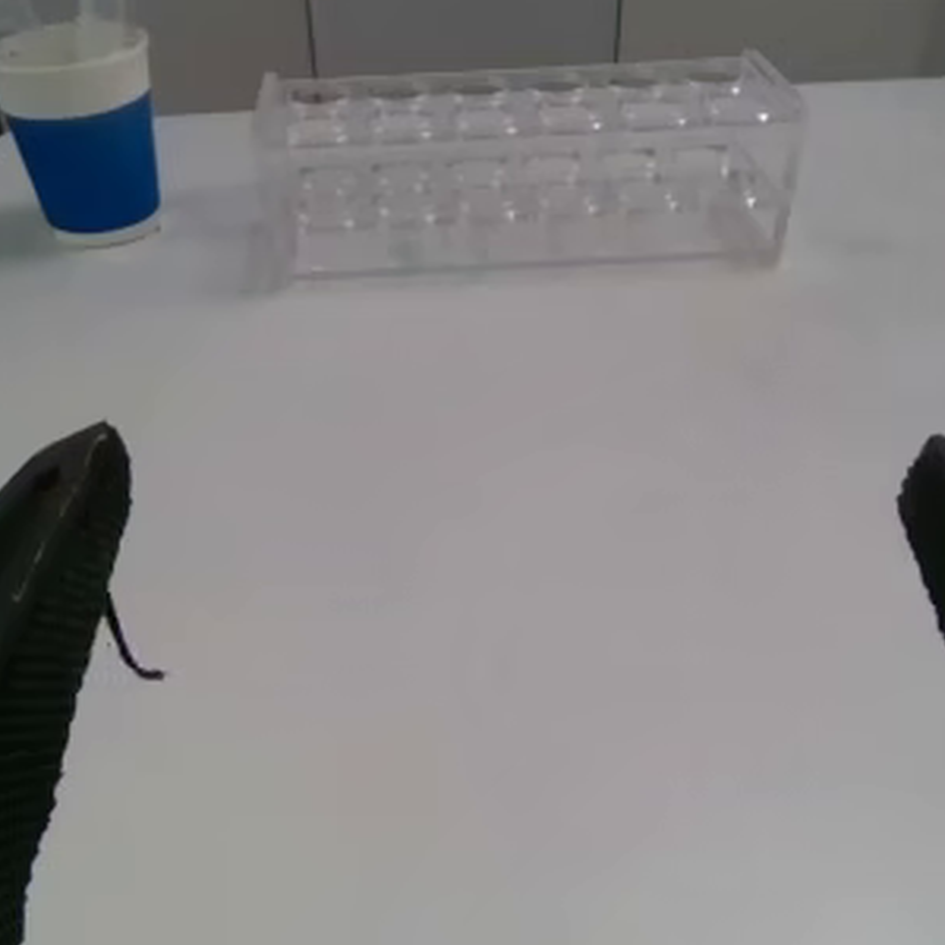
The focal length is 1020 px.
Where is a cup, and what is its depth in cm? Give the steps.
Position in the image: (70, 67)
Edge pixels: (62, 23), (80, 242)
Apparent size = √((80 - 62)² + (242 - 23)²) = 220 px
True size ≈ 10.1 cm
Depth = focal length × true size / apparent size = 1020 × 10.1 / 220 = 46.8 cm
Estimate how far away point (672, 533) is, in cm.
33.4
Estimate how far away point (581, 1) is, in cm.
128.9
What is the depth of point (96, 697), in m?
0.29
